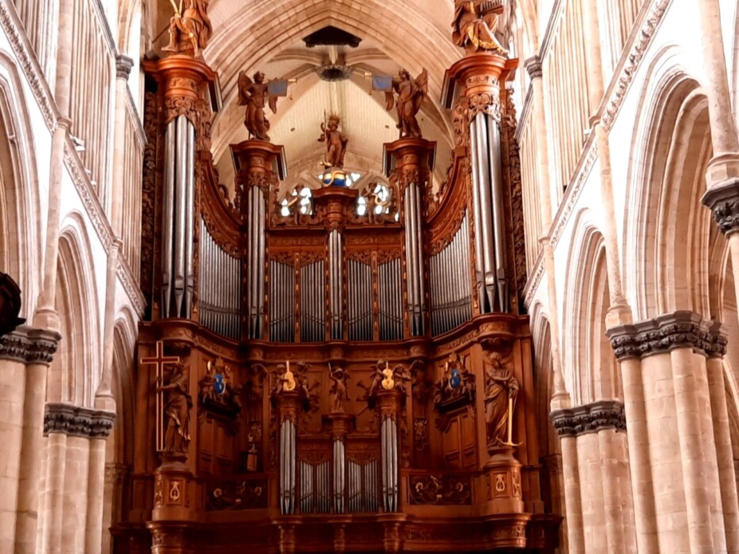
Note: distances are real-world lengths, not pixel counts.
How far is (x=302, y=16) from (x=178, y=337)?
10867 mm

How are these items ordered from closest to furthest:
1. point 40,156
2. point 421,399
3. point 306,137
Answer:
1. point 40,156
2. point 421,399
3. point 306,137

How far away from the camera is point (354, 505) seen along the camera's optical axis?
23.0 m

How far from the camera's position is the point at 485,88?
86.4 ft

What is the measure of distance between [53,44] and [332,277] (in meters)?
10.7

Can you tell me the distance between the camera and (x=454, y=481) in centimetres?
2340

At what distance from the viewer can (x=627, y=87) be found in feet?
54.5

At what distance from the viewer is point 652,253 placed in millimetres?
16355

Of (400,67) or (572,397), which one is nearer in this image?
(572,397)

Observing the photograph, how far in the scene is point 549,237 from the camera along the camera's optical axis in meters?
22.1

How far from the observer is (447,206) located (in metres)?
27.4

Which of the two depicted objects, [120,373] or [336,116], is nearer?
[120,373]

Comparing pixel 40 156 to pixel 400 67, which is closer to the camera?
pixel 40 156

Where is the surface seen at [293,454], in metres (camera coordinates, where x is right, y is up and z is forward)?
(-1.47, -3.46, 23.41)

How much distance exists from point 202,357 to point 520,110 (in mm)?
8736

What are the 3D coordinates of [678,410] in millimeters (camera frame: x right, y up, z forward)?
(3985, -1720, 15422)

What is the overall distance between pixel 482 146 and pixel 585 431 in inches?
307

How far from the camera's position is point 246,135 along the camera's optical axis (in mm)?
34983

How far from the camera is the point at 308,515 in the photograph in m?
22.8

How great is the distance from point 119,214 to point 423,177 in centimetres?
822

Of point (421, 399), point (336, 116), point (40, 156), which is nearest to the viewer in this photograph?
point (40, 156)

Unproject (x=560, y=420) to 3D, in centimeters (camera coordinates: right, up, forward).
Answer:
(329, -248, 2067)

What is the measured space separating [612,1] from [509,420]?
29.3ft
